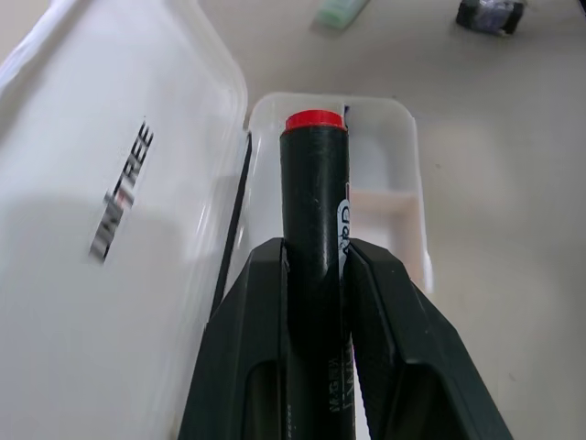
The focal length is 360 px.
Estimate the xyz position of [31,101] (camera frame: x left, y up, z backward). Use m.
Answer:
(0.075, 0.035, -0.102)

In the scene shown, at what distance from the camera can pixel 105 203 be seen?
119mm

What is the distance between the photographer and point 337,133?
9.6 cm

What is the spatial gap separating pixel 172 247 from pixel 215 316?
0.284 feet

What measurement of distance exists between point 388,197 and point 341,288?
0.337 feet

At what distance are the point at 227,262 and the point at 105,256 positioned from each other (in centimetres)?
6.1

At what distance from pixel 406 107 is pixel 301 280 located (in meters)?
0.17

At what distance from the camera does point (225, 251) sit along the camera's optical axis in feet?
0.56

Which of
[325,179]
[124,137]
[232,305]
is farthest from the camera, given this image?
[124,137]

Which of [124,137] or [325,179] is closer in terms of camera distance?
[325,179]

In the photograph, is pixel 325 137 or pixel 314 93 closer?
pixel 325 137

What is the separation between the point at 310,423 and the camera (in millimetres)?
87

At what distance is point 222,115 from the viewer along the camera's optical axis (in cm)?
18.9

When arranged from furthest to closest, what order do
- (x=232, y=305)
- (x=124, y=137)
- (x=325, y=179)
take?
(x=124, y=137)
(x=325, y=179)
(x=232, y=305)

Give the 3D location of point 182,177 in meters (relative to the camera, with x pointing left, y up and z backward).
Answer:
(0.047, 0.020, -0.157)

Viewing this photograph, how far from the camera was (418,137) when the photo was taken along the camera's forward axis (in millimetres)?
206

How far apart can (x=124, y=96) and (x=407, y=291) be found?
120 millimetres

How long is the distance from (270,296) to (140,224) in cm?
8.1

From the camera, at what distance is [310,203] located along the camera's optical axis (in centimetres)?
9.2

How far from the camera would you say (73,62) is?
0.12 metres

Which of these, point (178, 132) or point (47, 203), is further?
point (178, 132)

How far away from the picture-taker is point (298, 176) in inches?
3.74

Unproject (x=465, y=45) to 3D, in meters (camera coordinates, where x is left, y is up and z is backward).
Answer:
(-0.121, 0.123, -0.247)
